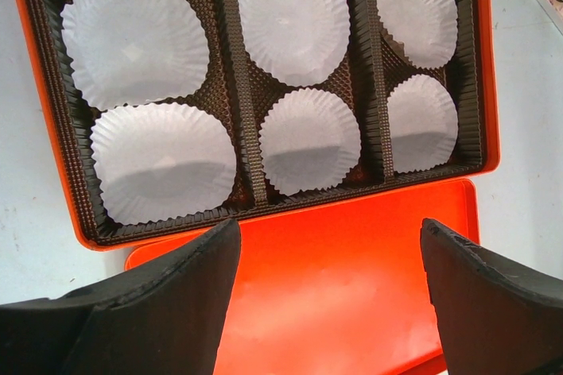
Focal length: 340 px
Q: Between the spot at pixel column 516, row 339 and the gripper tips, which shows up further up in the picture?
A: In the picture, the gripper tips appear further up.
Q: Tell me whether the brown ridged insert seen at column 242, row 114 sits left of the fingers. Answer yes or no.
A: yes
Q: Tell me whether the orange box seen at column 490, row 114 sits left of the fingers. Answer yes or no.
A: no
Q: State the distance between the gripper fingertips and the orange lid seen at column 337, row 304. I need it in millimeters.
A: Close to 193 millimeters.
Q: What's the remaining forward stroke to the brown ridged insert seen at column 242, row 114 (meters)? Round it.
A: 0.10 meters.
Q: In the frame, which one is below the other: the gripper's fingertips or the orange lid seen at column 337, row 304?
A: In the frame, the orange lid seen at column 337, row 304 is below the gripper's fingertips.
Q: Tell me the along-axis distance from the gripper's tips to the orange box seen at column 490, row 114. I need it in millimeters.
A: 158 millimeters.
